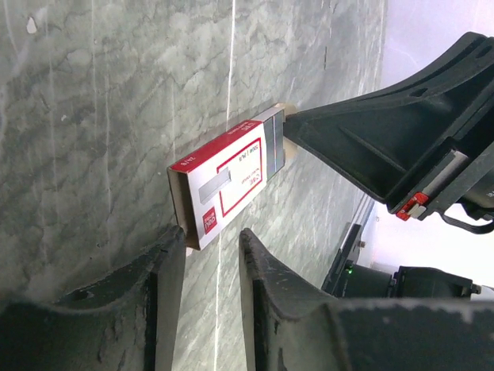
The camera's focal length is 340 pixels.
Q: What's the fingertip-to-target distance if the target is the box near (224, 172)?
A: around 0.030 meters
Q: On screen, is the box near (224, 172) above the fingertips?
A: yes
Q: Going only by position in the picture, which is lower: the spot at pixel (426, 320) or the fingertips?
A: the spot at pixel (426, 320)
